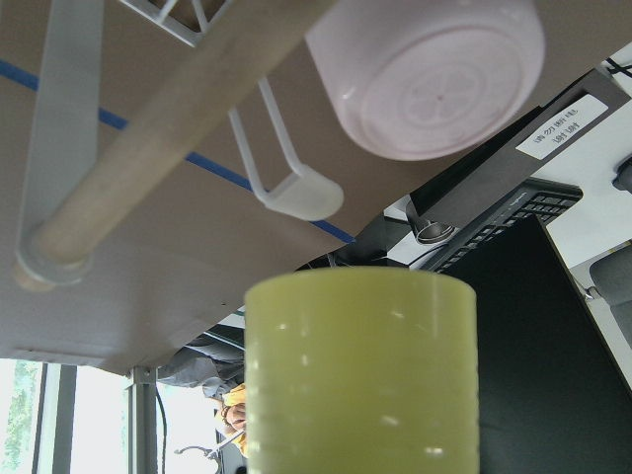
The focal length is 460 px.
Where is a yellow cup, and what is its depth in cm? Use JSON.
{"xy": [362, 380], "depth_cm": 10.7}
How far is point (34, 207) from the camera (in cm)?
12.8
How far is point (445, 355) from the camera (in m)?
0.116
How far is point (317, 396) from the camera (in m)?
0.109
